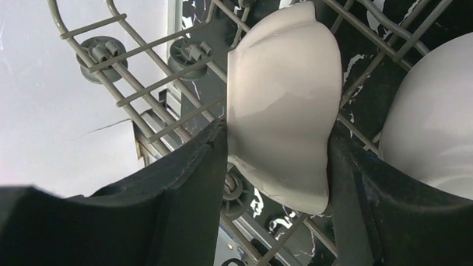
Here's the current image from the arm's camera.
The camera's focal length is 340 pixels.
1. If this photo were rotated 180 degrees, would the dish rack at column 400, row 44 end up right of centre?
No.
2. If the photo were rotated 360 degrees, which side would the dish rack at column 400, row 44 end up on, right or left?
Right.
